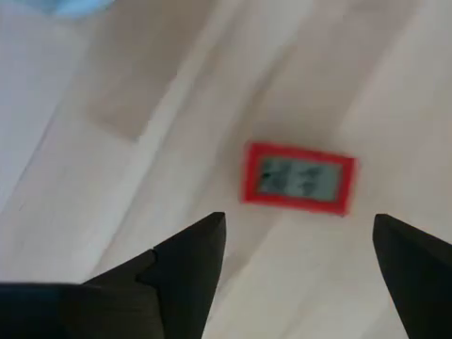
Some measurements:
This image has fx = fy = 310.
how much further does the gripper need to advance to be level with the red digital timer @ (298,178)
63 millimetres

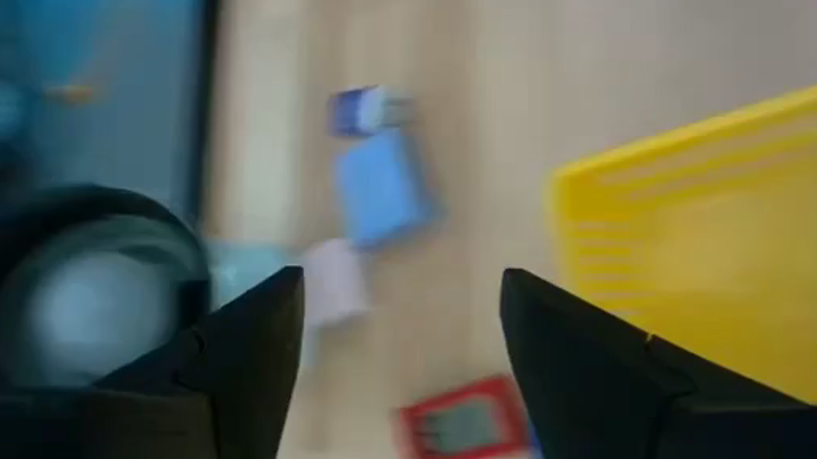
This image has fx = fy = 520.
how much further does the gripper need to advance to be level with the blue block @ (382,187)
178 millimetres

